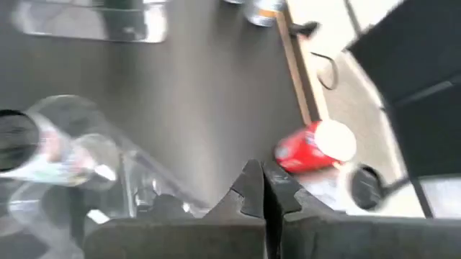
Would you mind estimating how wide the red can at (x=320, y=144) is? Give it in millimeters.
Approximately 65 millimeters.
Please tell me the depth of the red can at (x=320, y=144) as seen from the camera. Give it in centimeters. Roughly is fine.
Roughly 31 centimeters from the viewpoint.
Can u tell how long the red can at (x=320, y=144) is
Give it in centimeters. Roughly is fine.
That's around 13 centimeters.
